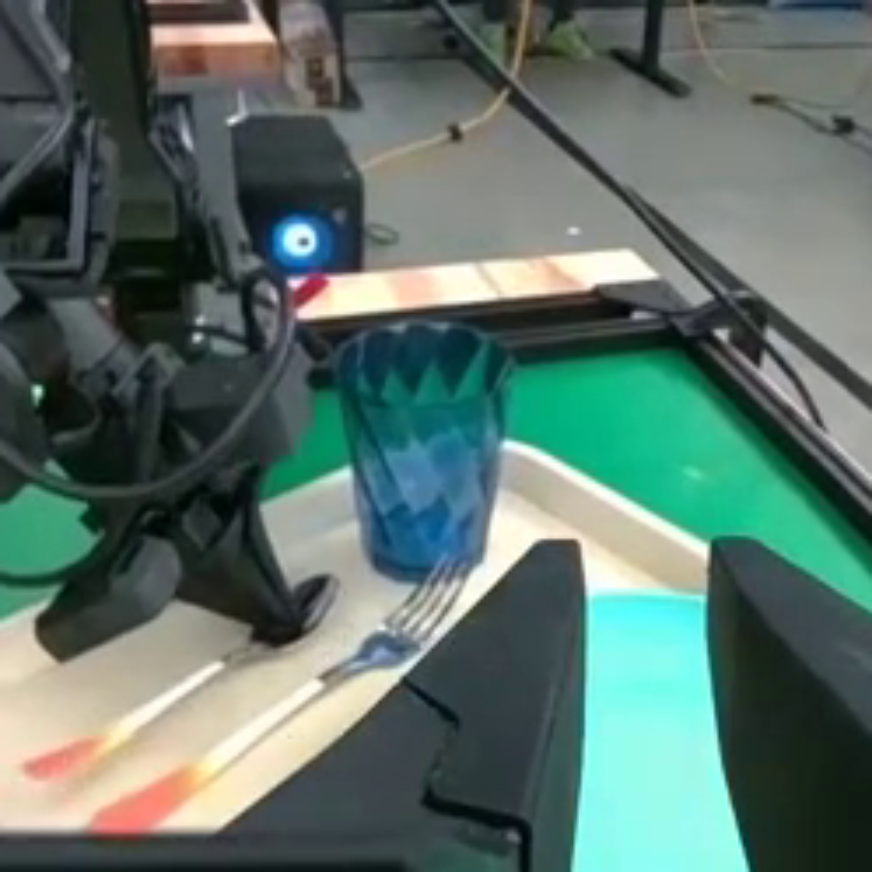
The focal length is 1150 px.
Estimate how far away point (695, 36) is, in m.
5.395
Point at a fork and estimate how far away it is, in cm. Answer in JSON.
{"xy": [190, 779], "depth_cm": 47.3}
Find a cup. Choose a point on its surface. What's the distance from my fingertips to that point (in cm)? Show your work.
Where the fingertips would meet: at (670, 604), depth ≈ 10.9 cm
Cup: at (421, 372), depth ≈ 59.1 cm
Forward = object depth - fingertip depth = 59.1 - 10.9 = 48.2 cm
Right of the fingertips ≈ -8.1 cm
Down from the fingertips ≈ -3.7 cm
Total distance = √(forward² + right² + down²) = √(48.2² + (-8.1)² + (-3.7)²) = 49.0 cm
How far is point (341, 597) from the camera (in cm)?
57.7
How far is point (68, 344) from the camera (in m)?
0.457
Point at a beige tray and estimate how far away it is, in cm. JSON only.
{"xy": [1, 705], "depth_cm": 50.0}
